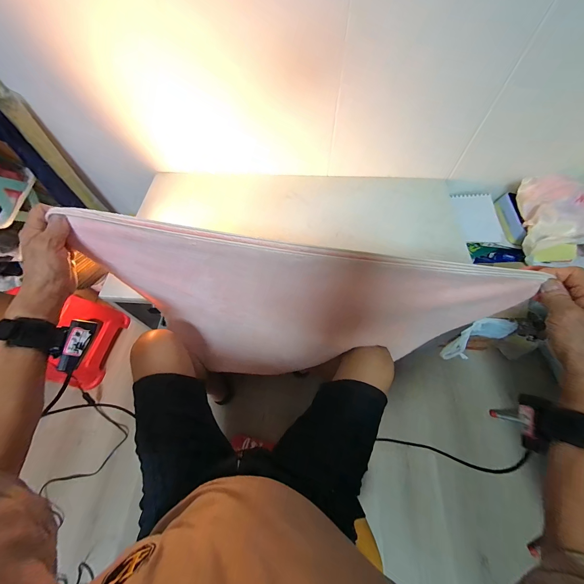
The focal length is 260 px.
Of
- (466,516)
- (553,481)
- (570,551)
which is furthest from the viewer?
(466,516)

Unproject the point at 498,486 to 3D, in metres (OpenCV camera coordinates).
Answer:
(0.684, 0.645, 0.849)

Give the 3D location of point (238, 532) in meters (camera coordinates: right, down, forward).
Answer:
(-0.057, 0.258, 0.275)

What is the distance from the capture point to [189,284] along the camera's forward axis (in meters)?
0.510

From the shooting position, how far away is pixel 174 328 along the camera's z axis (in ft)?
2.256

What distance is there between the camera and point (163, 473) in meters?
0.478

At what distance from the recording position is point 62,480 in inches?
31.34

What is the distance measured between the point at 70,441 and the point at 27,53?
48.86 inches

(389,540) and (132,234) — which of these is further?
(389,540)

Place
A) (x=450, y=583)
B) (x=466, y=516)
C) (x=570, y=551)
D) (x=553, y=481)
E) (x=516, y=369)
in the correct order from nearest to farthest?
(x=570, y=551)
(x=553, y=481)
(x=450, y=583)
(x=466, y=516)
(x=516, y=369)

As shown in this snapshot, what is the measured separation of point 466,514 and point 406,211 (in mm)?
947

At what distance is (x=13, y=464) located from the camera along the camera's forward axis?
0.923 feet

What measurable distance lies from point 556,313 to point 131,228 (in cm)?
56.1

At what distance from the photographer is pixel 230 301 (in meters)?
0.586

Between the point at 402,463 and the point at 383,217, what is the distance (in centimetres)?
80.3

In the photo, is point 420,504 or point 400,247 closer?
point 400,247

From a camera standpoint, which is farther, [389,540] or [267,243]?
[389,540]

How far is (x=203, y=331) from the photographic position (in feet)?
2.325

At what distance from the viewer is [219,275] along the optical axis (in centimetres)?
48.3

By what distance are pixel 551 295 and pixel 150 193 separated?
0.984m

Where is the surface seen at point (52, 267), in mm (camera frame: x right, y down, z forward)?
(-311, -32, 332)

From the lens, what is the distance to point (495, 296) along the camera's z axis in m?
0.372

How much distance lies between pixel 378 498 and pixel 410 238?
2.645ft
